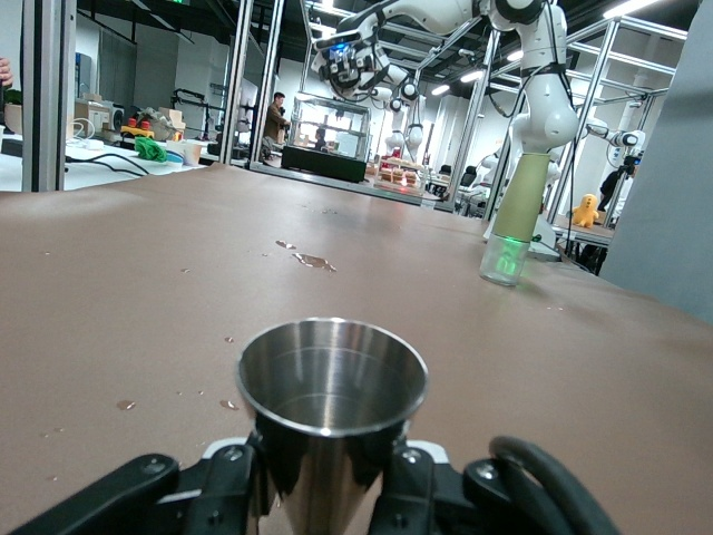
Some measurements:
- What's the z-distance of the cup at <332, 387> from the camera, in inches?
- Its depth is about 5.7 inches.
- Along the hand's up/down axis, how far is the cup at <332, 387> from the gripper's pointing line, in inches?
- Nudge it 1.0 inches up.
